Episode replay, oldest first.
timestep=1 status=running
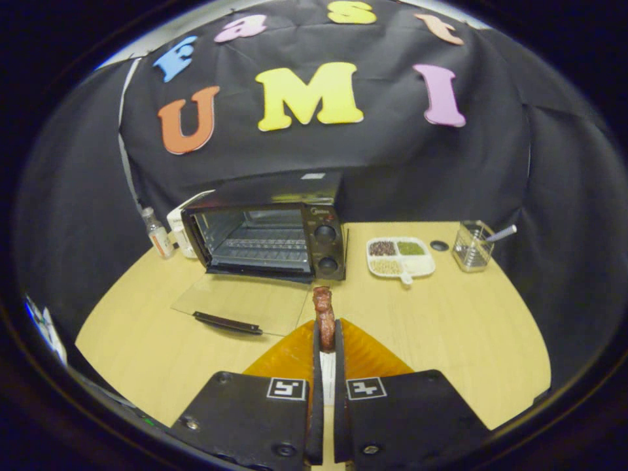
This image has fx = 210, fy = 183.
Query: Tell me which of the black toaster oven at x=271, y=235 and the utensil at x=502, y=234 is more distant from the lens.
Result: the black toaster oven
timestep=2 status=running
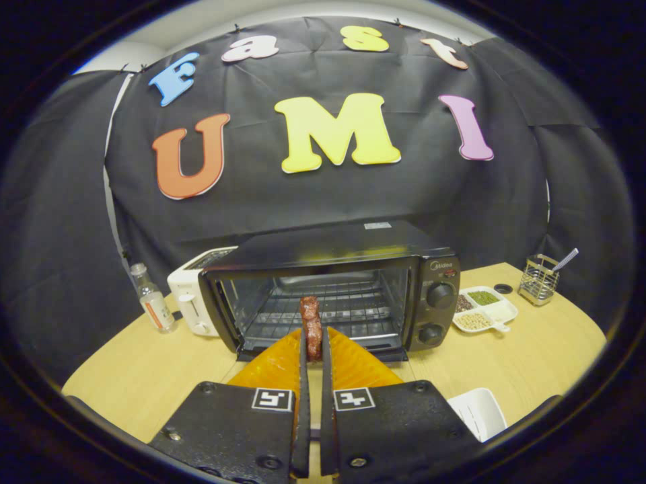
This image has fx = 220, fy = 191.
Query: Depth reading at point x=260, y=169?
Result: approx. 60.2 cm
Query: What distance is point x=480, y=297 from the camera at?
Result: approx. 36.7 cm
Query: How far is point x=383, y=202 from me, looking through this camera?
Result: approx. 61.4 cm
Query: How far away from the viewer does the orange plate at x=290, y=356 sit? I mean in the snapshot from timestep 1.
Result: approx. 8.6 cm
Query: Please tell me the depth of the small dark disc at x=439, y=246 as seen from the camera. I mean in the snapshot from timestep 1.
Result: approx. 49.1 cm
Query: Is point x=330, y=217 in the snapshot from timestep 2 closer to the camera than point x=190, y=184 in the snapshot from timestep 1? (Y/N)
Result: Y
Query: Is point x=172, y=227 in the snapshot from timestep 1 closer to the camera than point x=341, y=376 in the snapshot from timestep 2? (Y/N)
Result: N
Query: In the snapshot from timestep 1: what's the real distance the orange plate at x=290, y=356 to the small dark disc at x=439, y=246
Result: approx. 53.4 cm
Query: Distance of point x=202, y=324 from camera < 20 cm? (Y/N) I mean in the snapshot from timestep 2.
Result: N
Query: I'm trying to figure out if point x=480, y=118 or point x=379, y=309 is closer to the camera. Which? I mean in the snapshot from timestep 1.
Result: point x=379, y=309
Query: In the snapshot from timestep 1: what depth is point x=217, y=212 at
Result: approx. 39.4 cm
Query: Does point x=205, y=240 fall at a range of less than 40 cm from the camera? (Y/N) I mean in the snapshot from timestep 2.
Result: N
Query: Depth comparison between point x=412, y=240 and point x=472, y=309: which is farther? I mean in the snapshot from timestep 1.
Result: point x=412, y=240
